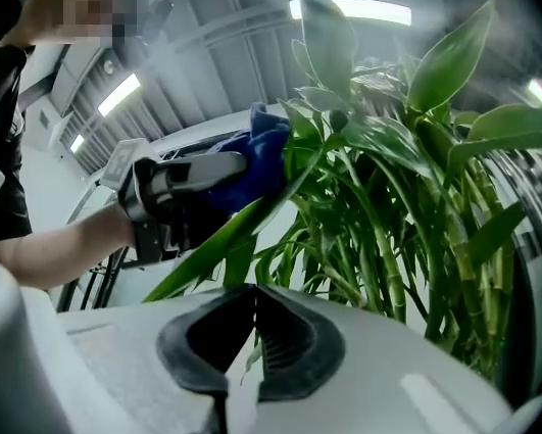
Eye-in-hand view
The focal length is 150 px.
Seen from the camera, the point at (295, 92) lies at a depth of one hundred fifty-nine centimetres.
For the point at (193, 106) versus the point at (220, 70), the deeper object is the point at (193, 106).
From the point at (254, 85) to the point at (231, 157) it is two hundred fourteen centimetres.
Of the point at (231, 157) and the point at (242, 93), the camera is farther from the point at (242, 93).
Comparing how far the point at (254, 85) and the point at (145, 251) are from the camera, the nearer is the point at (145, 251).
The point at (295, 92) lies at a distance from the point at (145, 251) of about two hundred twenty-one centimetres.
